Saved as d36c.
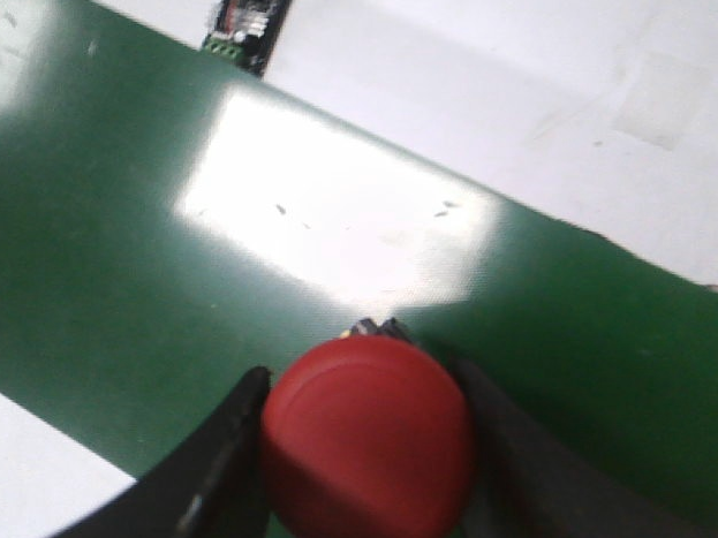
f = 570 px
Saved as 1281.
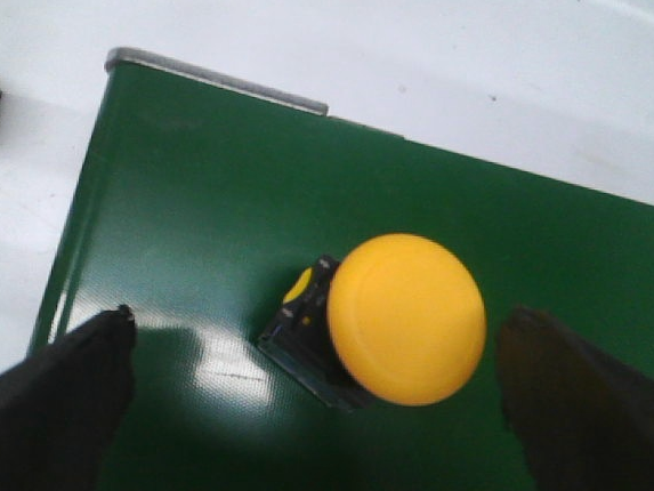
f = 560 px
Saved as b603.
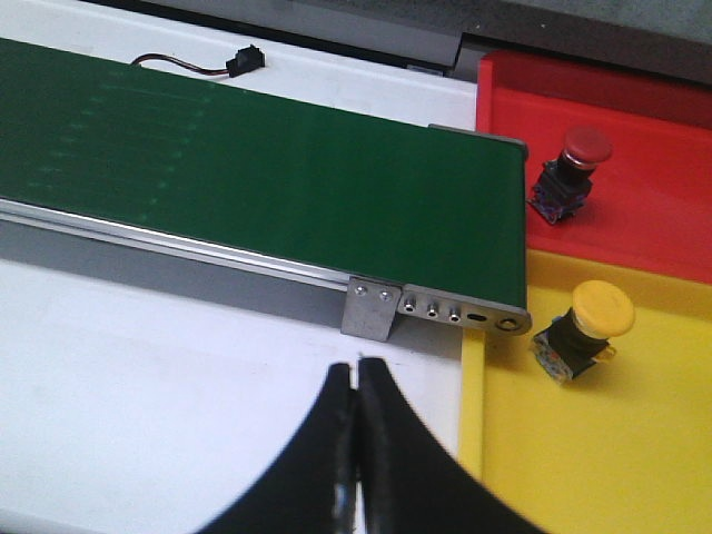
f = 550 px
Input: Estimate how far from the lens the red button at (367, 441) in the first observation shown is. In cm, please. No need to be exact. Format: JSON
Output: {"value_cm": 9}
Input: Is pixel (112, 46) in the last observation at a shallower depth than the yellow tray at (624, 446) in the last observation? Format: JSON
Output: {"value": false}
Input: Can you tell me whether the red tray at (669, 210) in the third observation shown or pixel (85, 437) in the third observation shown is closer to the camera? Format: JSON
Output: {"value": "pixel (85, 437) in the third observation shown"}
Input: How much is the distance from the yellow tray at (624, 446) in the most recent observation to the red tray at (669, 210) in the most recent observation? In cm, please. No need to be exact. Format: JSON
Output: {"value_cm": 23}
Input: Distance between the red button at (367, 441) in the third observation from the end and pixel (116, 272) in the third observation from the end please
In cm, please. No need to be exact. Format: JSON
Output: {"value_cm": 16}
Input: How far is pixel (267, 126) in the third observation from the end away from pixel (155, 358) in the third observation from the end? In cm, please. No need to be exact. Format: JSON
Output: {"value_cm": 10}
